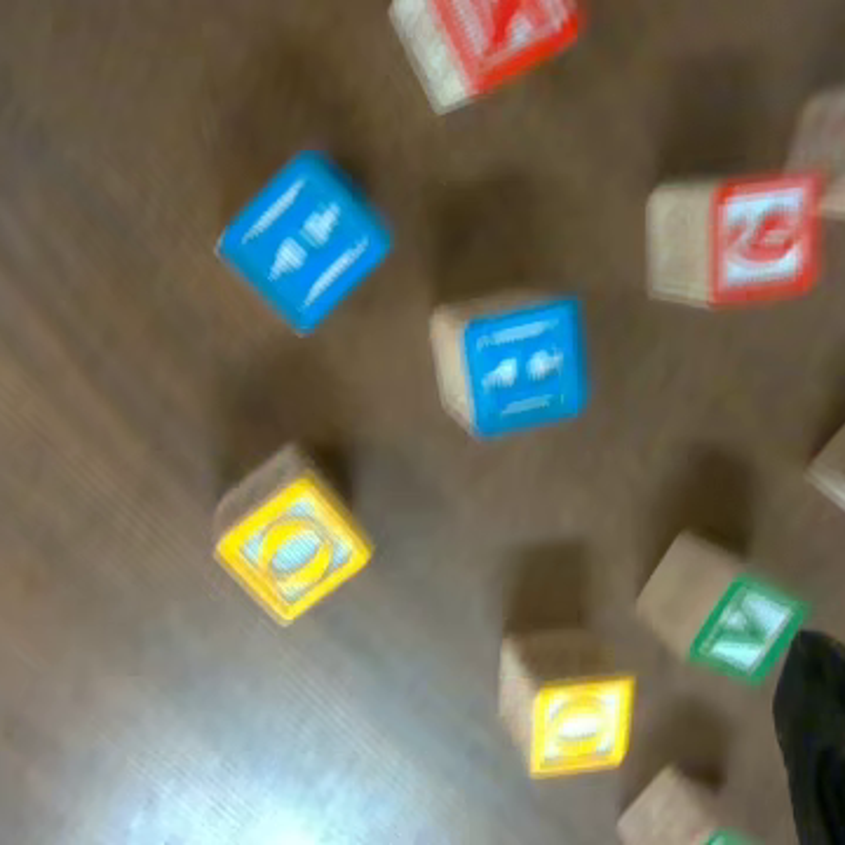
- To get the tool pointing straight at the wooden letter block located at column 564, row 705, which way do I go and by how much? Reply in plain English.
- The lateral and vertical move bringing the gripper in line with the wooden letter block located at column 564, row 705 is 64 mm right and 102 mm down.
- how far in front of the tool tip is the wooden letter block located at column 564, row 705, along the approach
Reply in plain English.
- The along-axis distance from the fingertips to the wooden letter block located at column 564, row 705 works out to 95 mm.
